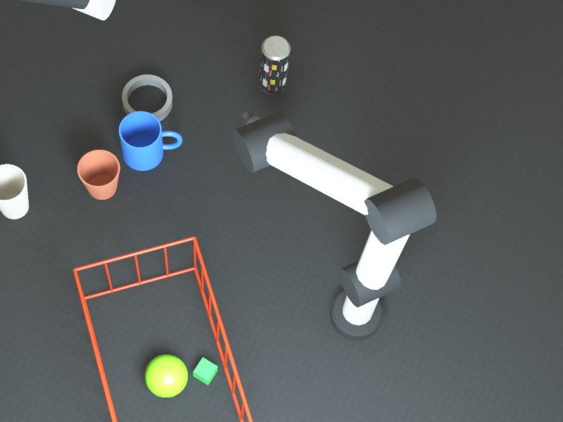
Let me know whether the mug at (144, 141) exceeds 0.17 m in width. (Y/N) N
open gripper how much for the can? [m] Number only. 0.05
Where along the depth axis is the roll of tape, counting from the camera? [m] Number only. 2.12
